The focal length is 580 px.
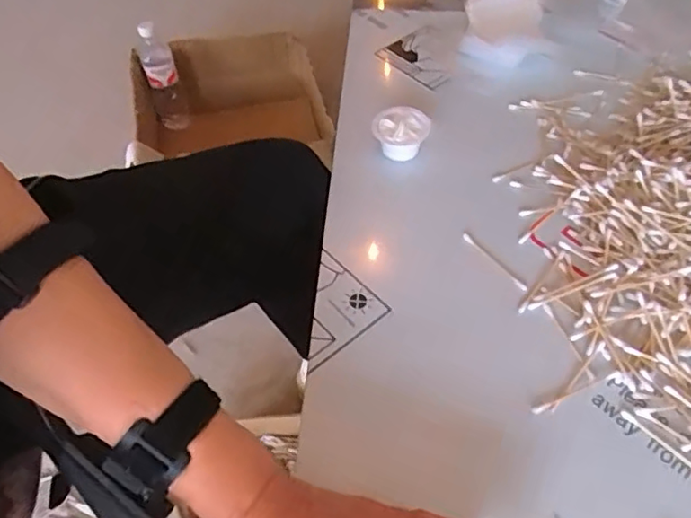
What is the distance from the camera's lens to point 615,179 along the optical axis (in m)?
0.488

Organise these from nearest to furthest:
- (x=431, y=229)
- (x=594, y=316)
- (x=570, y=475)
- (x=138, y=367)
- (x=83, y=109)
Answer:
1. (x=138, y=367)
2. (x=570, y=475)
3. (x=594, y=316)
4. (x=431, y=229)
5. (x=83, y=109)

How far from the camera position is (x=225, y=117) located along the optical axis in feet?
4.131

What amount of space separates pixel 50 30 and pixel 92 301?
1110 mm

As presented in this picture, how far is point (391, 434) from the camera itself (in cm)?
39.1

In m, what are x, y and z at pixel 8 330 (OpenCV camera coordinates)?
(-0.164, 0.035, 0.290)

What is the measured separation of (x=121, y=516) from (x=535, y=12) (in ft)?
2.044

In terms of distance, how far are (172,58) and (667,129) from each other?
3.170ft

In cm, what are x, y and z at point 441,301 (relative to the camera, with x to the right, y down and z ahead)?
(7.6, 3.3, 45.5)

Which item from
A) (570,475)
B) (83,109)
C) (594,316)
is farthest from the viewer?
(83,109)

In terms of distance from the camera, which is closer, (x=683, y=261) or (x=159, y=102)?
(x=683, y=261)

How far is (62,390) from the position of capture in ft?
0.988

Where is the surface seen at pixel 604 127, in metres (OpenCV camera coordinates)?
(0.254, -0.129, 0.566)

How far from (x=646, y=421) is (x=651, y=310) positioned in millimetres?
83

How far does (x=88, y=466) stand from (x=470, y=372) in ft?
0.824

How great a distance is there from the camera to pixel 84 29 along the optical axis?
1.192m

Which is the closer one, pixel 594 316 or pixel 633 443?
pixel 633 443

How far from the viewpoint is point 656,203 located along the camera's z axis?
0.459 m

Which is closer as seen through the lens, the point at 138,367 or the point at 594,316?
the point at 138,367

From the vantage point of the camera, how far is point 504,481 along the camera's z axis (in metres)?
0.372

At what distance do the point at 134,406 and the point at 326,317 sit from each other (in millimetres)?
176

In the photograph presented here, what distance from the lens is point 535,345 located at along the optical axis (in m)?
0.425

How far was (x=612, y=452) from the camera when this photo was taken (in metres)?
0.381
